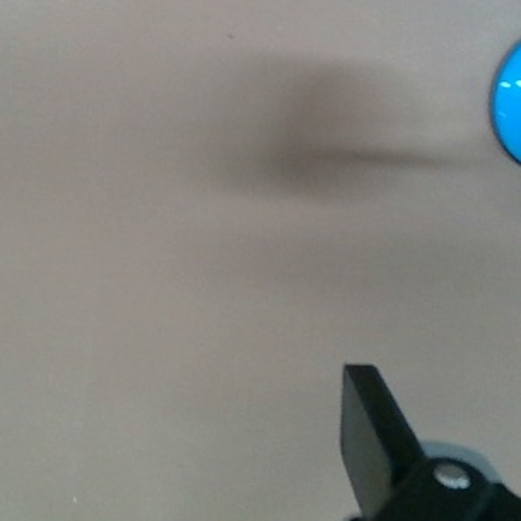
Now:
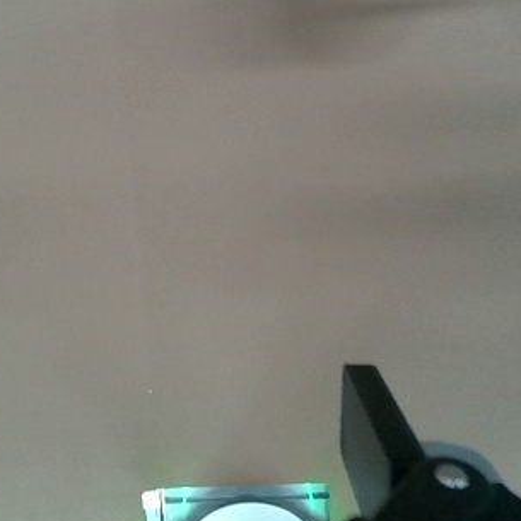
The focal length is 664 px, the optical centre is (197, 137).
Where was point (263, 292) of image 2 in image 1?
[209, 413]
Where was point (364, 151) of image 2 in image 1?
[331, 288]
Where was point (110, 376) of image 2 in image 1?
[34, 481]
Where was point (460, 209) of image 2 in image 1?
[410, 355]
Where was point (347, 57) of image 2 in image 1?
[332, 197]
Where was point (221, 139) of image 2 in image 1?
[196, 256]
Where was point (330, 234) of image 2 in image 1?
[284, 364]
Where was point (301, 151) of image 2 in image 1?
[272, 280]
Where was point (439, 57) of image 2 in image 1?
[416, 211]
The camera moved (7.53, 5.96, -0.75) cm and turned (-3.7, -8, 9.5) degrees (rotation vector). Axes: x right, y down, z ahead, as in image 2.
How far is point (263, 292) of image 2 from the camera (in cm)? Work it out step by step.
Same point in image 1: (209, 413)
Lens distortion: small
Corrected for the turn = (209, 413) rotated by (3.7, 8, -9.5) degrees = (343, 355)
Shift in x = 343 - 263 = 80 px
Pixels from centre = 343 - 197 = 146 px
Depth = (focal length * move right - pixels from centre * move ahead) / shift = (664 * 7.53 - 146 * (-0.75)) / 80 = (4999.92 - (-109.5)) / 80 = 5109.42 / 80 = 63.9 cm
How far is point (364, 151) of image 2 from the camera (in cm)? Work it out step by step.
Same point in image 1: (331, 288)
Lens distortion: small
Corrected for the turn = (331, 288) rotated by (3.7, 8, -9.5) degrees = (449, 216)
Shift in x = 449 - 364 = 85 px
Pixels from centre = 449 - 197 = 252 px
Depth = (focal length * move right - pixels from centre * move ahead) / shift = (664 * 7.53 - 252 * (-0.75)) / 85 = (4999.92 - (-189)) / 85 = 5188.92 / 85 = 61.0 cm
